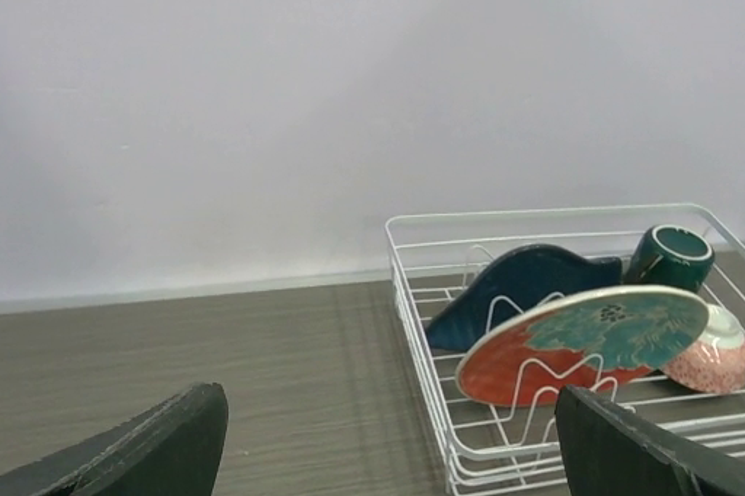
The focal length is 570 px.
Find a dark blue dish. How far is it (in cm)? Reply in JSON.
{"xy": [537, 271], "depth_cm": 55.5}
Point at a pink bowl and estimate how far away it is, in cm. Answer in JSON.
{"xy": [715, 365], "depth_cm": 58.6}
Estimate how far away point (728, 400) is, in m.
0.619
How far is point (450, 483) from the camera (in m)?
0.500
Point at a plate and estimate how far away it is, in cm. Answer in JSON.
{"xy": [633, 329], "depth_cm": 49.5}
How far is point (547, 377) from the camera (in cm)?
53.6
